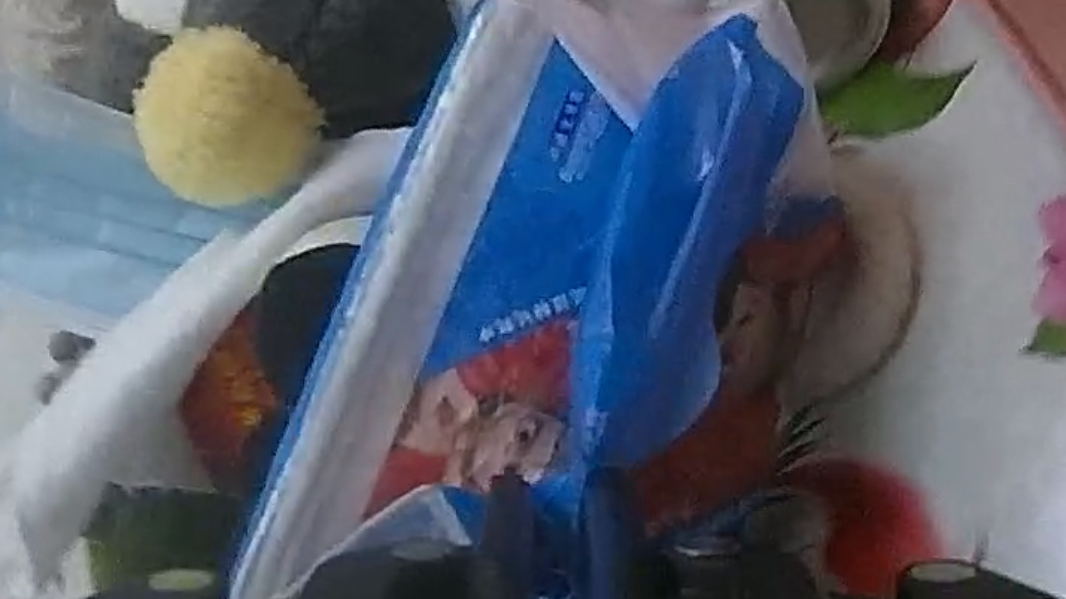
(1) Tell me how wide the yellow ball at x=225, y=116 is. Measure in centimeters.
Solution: Best guess: 5.0 cm.
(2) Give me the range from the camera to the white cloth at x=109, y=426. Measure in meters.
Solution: Roughly 0.287 m from the viewpoint.
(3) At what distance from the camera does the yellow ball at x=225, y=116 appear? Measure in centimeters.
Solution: Roughly 28.0 cm.
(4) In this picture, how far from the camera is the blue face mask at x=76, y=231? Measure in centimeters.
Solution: Somewhere near 34.5 cm.
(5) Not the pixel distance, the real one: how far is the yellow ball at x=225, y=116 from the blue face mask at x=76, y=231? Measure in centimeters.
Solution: Just about 10.1 cm.
